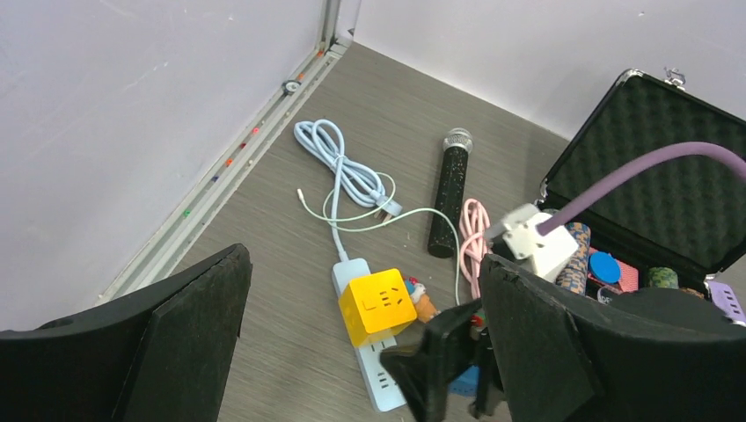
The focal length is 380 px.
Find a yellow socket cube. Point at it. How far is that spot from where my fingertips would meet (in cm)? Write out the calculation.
Where the fingertips would meet: at (364, 258), depth ≈ 14.9 cm
Yellow socket cube: at (376, 305), depth ≈ 38.7 cm
Ahead = object depth - fingertip depth = 38.7 - 14.9 = 23.8 cm
Right of the fingertips ≈ 0.7 cm
Down from the fingertips ≈ 7.7 cm
Straight-line distance = sqrt(ahead^2 + right^2 + down^2) = sqrt(23.8^2 + 0.7^2 + 7.7^2) = 25.0 cm
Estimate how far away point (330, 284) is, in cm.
48.0
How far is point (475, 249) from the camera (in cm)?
52.5
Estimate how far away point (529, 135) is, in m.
0.730
